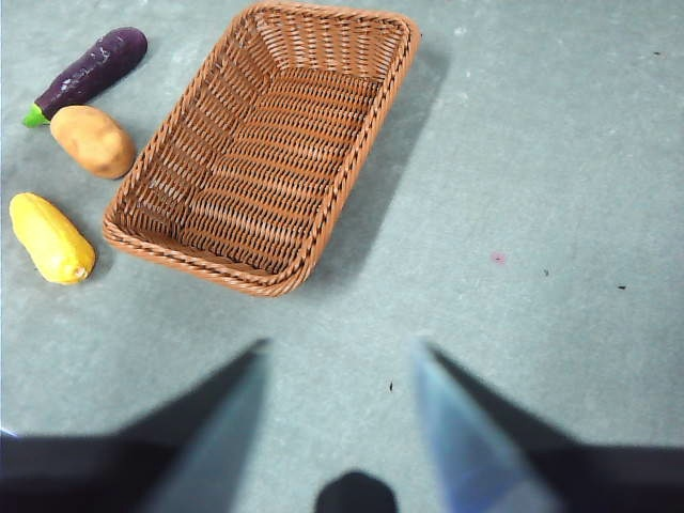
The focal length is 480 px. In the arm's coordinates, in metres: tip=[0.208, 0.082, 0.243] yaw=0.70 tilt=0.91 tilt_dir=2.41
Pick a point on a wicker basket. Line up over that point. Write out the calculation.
Wicker basket: pixel (233, 195)
Going straight down, the gripper lands at: (405, 460)
Gap right in the picture ≈ -0.146 m
Gap up in the picture ≈ 0.225 m
Picture right, in the arm's axes = (cos(yaw), sin(yaw)) = (cos(0.70), sin(0.70)) = (0.765, 0.644)
Picture up, in the arm's axes = (-sin(yaw), cos(yaw)) = (-0.644, 0.765)
Move = gap right × picture right + gap up × picture up = -0.146 × (0.765, 0.644) + 0.225 × (-0.644, 0.765) = (-0.257, 0.078) m
Target = tip + move = (0.208, 0.082) + (-0.257, 0.078) = (-0.049, 0.160) m
Length of the move = √((-0.257)² + 0.078²) = 0.269 m
Lined up before the move (within 0.02 m)? 0.269 ≥ 0.02, so no
